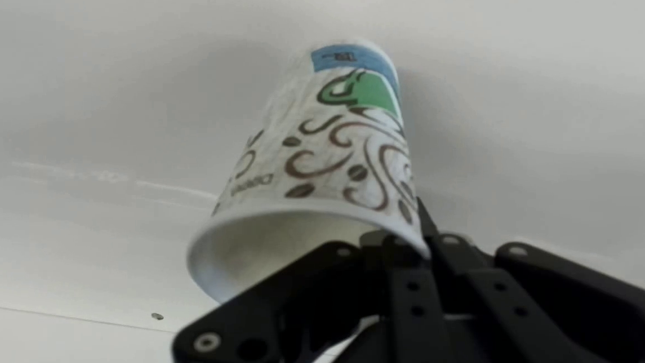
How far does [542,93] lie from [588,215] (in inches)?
4.86

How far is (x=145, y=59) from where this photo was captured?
249 mm

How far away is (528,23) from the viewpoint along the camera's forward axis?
0.721 feet

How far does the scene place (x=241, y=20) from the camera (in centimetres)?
23.0

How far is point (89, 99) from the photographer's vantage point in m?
0.271

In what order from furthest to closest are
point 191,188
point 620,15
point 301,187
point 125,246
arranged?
point 125,246, point 191,188, point 620,15, point 301,187

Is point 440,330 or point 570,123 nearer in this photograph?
point 440,330

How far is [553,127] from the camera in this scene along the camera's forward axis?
0.858 feet

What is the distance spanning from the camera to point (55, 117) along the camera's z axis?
282mm

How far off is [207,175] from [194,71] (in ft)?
0.282

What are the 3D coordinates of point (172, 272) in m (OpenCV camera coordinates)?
(-0.145, 0.088, 0.396)

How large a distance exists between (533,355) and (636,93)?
241 millimetres

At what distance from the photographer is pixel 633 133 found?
0.854ft

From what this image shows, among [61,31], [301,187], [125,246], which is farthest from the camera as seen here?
[125,246]

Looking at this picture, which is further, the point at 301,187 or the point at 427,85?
the point at 427,85

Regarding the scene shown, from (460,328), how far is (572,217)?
273mm

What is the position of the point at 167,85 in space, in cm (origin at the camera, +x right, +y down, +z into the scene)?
(-9.9, -6.1, 26.1)

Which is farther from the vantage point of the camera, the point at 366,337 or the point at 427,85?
the point at 427,85

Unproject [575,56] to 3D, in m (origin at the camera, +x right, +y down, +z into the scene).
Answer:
(0.144, -0.071, 0.230)

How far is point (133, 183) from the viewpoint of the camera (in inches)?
12.62

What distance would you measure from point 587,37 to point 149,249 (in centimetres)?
36.7

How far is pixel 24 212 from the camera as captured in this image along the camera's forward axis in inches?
13.81
